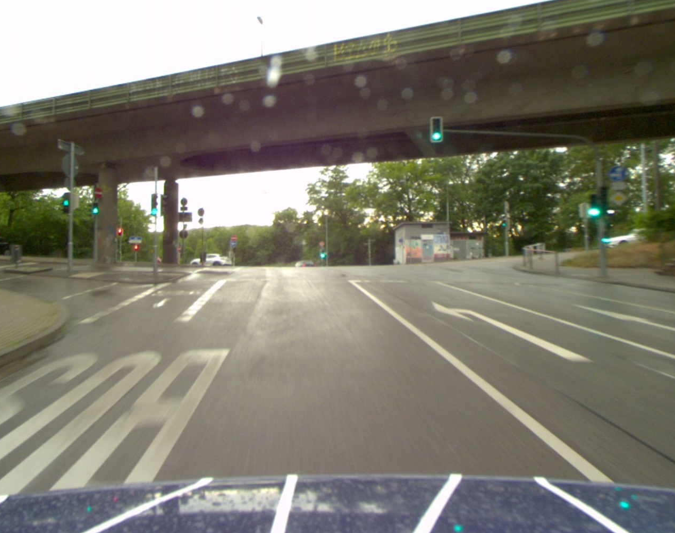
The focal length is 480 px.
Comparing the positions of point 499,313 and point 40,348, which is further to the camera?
point 499,313

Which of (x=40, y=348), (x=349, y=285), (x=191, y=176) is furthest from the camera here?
(x=191, y=176)

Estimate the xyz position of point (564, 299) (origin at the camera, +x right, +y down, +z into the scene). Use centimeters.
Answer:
(614, 87, 1406)

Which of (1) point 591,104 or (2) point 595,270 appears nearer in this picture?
(1) point 591,104

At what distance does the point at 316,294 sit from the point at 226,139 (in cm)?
1168

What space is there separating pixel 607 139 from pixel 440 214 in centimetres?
4180

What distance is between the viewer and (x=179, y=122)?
2278cm

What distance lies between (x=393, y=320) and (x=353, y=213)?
63114 mm

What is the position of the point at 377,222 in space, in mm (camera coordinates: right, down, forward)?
(4935, -5879, 63524)

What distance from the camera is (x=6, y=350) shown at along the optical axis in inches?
249

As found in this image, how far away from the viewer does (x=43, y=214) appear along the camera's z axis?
146 feet

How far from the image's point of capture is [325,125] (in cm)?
2068

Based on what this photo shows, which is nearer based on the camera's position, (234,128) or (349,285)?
(349,285)

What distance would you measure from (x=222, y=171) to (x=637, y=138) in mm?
20959

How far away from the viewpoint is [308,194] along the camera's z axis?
74.4 m

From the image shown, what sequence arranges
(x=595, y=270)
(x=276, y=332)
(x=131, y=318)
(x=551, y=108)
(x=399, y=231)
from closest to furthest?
(x=276, y=332), (x=131, y=318), (x=551, y=108), (x=595, y=270), (x=399, y=231)

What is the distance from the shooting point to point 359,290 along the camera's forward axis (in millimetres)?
14705

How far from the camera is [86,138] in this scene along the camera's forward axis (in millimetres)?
25172

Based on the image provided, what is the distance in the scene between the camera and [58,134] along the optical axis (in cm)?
2472

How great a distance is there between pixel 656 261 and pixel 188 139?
74.3 feet

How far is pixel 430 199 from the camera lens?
2390 inches

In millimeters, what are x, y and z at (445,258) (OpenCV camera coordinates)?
(10689, -929, 50449)

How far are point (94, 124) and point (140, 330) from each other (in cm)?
1916
